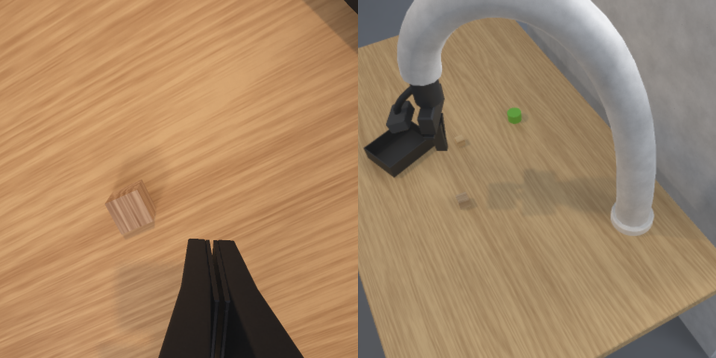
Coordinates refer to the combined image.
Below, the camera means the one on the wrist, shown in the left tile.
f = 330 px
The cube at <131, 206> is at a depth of 21.6 cm.
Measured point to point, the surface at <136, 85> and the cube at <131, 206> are 8.1 cm apart.
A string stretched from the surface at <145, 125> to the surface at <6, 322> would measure 20.7 cm.
